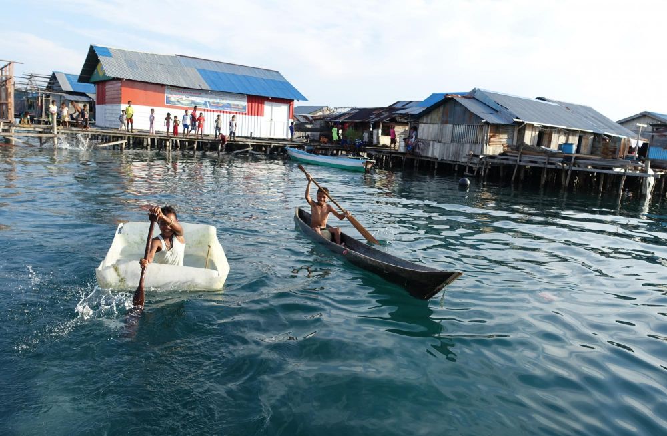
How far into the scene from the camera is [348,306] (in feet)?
24.8

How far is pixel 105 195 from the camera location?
49.5ft

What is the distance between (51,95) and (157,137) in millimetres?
17646

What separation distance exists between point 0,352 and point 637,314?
29.5 feet

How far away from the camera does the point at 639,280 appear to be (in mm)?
9711

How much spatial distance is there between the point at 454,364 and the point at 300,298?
2.73 meters

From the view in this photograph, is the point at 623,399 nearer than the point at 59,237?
Yes

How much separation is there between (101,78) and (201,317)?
3208 centimetres

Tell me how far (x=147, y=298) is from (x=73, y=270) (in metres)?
2.07

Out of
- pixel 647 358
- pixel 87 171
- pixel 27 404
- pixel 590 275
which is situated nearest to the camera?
pixel 27 404

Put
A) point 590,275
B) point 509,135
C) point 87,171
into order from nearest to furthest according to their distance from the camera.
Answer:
point 590,275 → point 87,171 → point 509,135

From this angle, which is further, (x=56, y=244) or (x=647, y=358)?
(x=56, y=244)

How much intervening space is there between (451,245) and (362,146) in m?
26.8

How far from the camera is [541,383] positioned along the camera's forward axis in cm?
562

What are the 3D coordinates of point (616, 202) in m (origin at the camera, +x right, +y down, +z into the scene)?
(12.49, -0.68, 21.41)

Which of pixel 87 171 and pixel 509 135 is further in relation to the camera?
pixel 509 135

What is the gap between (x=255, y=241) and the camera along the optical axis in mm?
10945

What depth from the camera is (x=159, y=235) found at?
7.56 meters

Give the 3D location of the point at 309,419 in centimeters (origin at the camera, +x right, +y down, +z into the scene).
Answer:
(-23, 198, 476)

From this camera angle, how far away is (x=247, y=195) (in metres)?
17.6

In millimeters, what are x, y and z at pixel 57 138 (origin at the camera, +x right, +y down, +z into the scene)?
(-17101, -4922, 30078)

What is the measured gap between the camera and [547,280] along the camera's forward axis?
364 inches

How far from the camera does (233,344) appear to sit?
6.07 m
